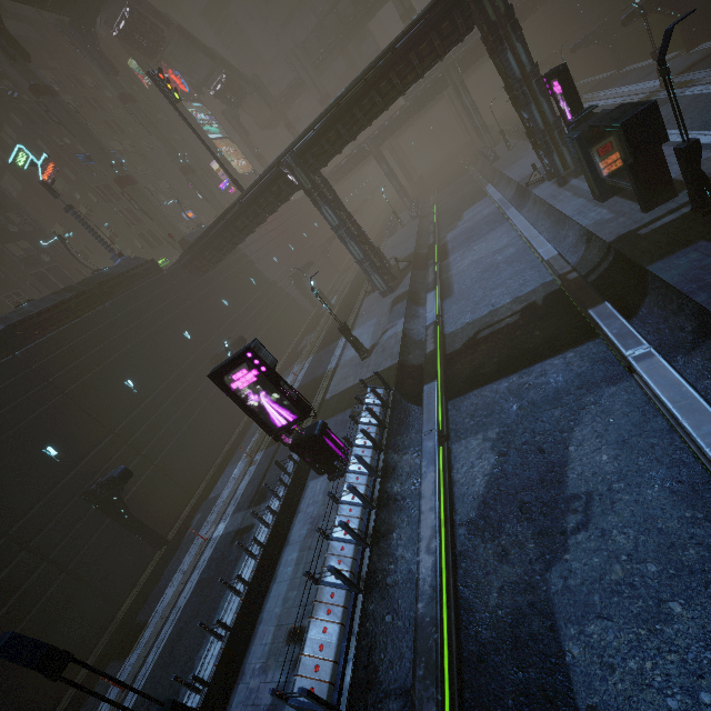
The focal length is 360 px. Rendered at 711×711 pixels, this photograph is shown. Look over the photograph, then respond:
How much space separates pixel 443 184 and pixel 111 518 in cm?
6460

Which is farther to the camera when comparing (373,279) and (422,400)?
(373,279)

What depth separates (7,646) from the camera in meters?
6.00

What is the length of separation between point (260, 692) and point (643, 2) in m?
44.3

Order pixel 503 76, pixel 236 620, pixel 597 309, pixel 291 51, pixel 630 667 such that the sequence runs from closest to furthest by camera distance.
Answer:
pixel 630 667 < pixel 236 620 < pixel 597 309 < pixel 503 76 < pixel 291 51

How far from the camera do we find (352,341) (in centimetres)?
2045

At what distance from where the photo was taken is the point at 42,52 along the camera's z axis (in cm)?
4206

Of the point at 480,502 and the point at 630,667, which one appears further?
the point at 480,502

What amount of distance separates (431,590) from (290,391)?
6.95 m

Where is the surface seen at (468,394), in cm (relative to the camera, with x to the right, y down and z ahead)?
(453, 158, 1428)

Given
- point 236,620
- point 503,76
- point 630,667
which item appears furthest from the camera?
point 503,76

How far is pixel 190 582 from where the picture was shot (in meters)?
14.6

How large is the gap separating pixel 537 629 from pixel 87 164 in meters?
52.4

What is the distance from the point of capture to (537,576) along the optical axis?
26.1 ft

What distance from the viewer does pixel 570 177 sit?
73.7ft

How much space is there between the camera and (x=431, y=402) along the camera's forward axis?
14156 millimetres

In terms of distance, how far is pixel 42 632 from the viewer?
14492 millimetres

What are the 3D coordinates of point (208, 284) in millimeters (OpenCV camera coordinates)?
(-12771, -6121, 30844)

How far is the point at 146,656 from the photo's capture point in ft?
41.9

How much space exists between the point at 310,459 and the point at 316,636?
567 cm

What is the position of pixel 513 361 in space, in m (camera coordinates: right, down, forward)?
(6.27, 0.24, 14.07)

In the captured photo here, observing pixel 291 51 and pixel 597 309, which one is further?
pixel 291 51

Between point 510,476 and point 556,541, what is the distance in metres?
2.21
